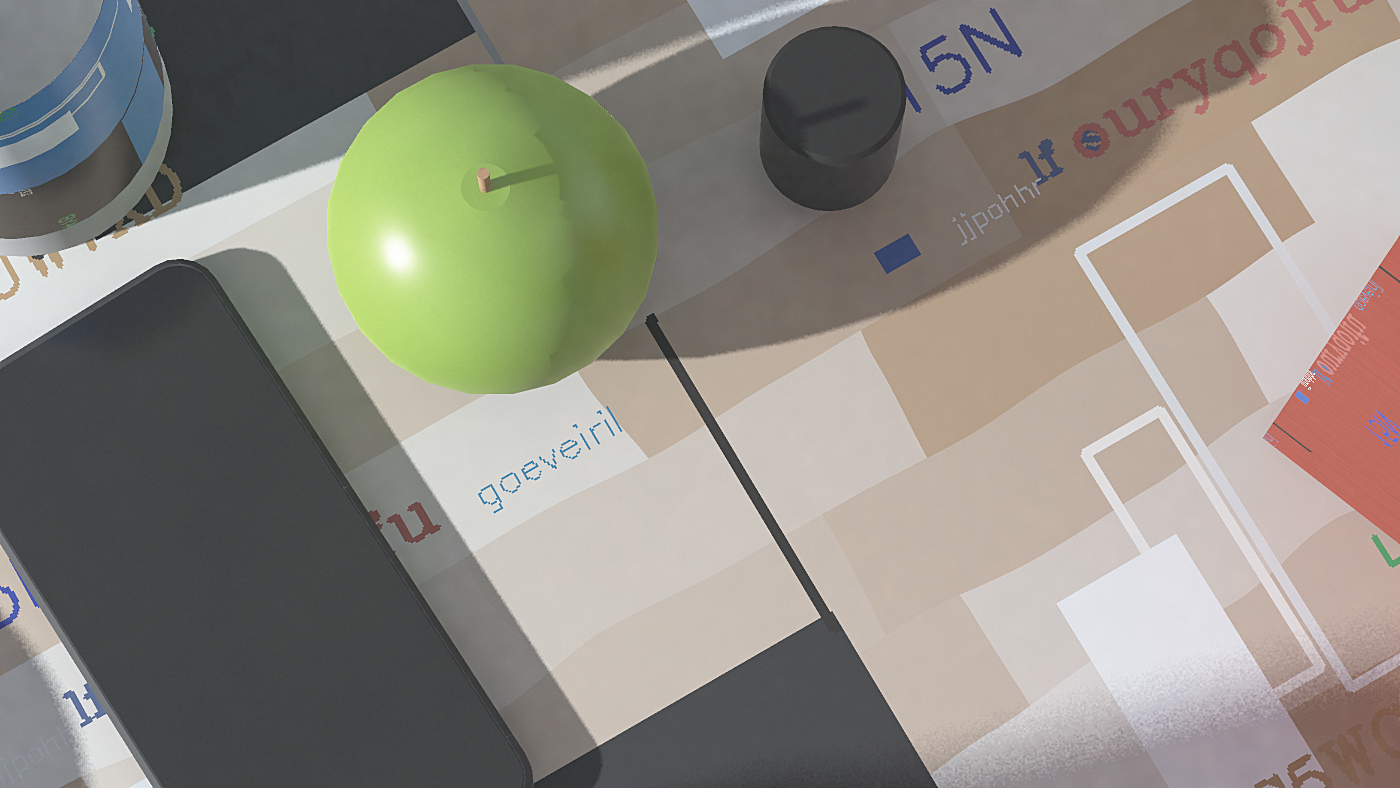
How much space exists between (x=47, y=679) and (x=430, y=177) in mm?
144

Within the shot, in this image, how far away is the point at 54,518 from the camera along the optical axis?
84.3 cm

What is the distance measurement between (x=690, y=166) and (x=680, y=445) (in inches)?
2.53

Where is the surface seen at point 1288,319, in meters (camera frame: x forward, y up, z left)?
(0.863, 0.017, -0.131)

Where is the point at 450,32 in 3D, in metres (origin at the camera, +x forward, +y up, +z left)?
(0.877, 0.082, 0.057)

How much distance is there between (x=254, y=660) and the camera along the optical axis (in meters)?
0.836

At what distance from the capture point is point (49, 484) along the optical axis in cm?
84.4

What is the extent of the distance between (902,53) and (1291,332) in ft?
0.354

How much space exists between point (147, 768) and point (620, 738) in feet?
0.335

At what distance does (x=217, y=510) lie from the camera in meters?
0.843

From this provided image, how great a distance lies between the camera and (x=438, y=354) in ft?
2.664

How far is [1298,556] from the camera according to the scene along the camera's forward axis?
33.48 inches

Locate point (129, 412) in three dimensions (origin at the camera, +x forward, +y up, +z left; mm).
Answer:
(848, -4, 125)

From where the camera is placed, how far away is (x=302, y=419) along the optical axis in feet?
2.784

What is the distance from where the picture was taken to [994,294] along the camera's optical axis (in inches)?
34.00

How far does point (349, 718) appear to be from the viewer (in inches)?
32.79

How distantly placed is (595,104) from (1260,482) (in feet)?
0.558

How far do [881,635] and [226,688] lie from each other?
143 millimetres
